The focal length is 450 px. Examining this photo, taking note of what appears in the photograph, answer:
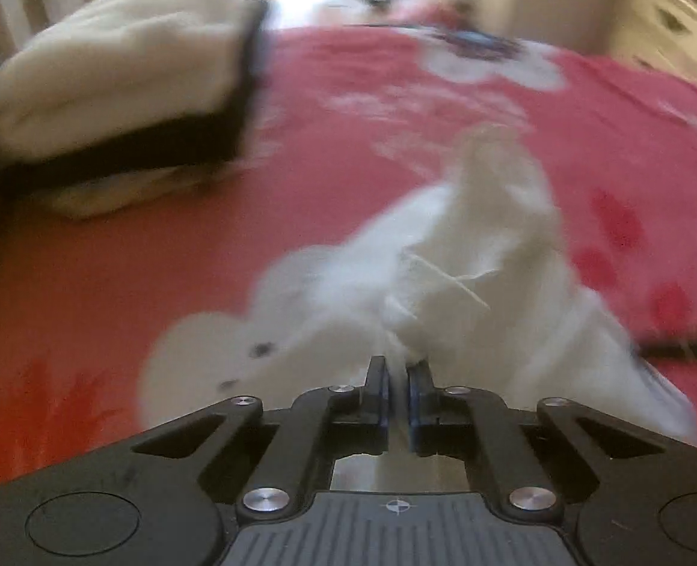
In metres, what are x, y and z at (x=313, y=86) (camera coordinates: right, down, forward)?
(-0.040, -0.201, 0.436)

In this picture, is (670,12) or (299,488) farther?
(670,12)

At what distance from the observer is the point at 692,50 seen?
2.687ft

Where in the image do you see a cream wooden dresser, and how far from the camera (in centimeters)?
(693,31), 79.1 centimeters

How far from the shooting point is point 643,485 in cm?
5.9

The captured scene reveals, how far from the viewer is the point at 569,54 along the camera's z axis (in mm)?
526

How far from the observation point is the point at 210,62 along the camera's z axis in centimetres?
28.1

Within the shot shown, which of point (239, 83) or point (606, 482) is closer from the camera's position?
point (606, 482)

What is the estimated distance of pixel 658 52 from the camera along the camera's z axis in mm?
961

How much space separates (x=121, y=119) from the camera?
11.29 inches

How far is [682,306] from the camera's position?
29.1 cm

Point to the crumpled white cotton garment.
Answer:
(477, 253)

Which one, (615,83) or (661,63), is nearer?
(615,83)

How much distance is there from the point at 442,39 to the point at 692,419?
508mm

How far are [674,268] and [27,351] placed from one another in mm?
512

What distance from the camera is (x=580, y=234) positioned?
0.330 m

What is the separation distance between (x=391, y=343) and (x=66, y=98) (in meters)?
0.295

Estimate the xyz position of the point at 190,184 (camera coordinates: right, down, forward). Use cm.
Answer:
(-12.6, -7.6, 33.8)

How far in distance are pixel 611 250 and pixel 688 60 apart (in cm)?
103.0
